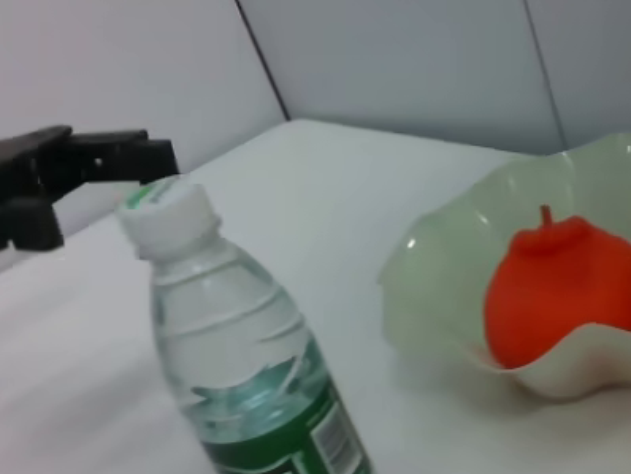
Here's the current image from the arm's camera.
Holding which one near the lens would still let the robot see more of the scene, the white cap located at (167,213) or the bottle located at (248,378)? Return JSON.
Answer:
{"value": "the white cap"}
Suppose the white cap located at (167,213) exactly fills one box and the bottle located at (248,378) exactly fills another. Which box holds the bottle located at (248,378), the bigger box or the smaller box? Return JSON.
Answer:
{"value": "the bigger box"}
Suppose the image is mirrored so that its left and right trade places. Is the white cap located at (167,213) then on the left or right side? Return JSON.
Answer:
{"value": "right"}
